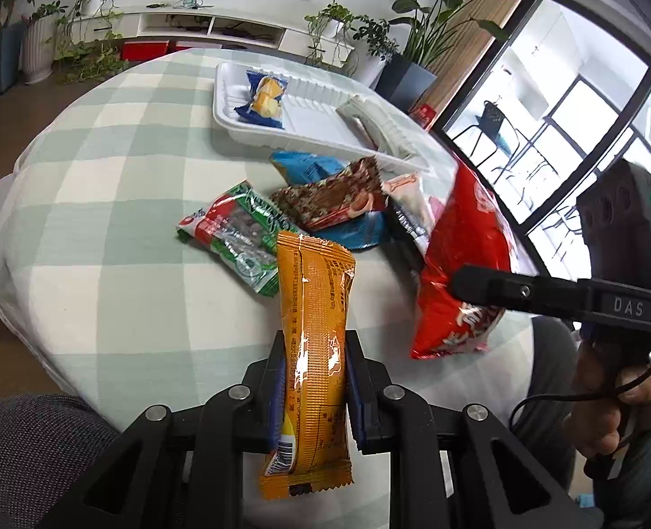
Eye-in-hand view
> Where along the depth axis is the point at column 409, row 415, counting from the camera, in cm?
~6.8cm
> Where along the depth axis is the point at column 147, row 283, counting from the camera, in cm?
~13.3cm
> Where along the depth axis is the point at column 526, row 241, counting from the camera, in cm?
~187.5cm
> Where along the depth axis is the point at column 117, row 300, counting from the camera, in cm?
~11.9cm
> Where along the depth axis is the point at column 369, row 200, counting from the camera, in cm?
~18.3cm
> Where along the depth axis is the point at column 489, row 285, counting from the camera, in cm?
~11.8cm
